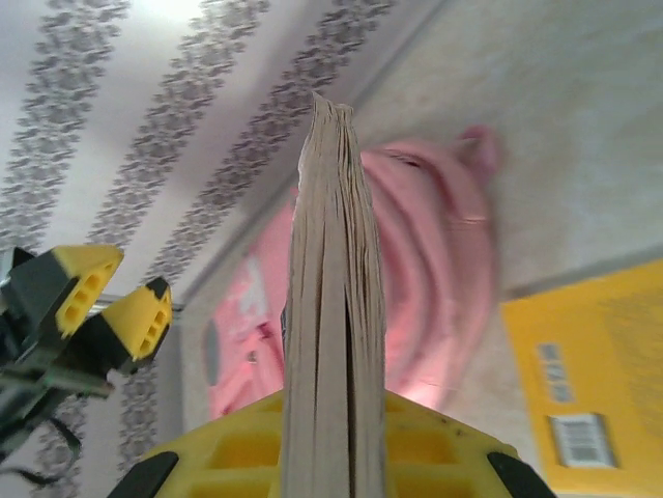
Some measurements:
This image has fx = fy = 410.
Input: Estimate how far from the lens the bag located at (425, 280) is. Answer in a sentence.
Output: Relative to the camera, the bag located at (425, 280) sits at a depth of 345 mm.
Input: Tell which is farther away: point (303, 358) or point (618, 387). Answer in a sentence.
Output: When point (303, 358) and point (618, 387) are compared by camera distance, the farther is point (618, 387).
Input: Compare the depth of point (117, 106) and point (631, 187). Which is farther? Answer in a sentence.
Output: When point (117, 106) and point (631, 187) are compared by camera distance, the farther is point (117, 106).
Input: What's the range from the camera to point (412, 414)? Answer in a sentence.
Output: The image puts point (412, 414) at a depth of 76 mm.
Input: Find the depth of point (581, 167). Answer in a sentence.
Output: The distance from the camera to point (581, 167) is 340 mm.
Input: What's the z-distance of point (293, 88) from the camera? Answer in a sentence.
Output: Relative to the camera, point (293, 88) sits at a depth of 591 mm.
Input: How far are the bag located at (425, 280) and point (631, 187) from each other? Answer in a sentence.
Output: A straight line from the bag located at (425, 280) to point (631, 187) would be 172 mm long.
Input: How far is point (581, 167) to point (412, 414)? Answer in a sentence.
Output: The distance from point (581, 167) to point (412, 414) is 344 mm.
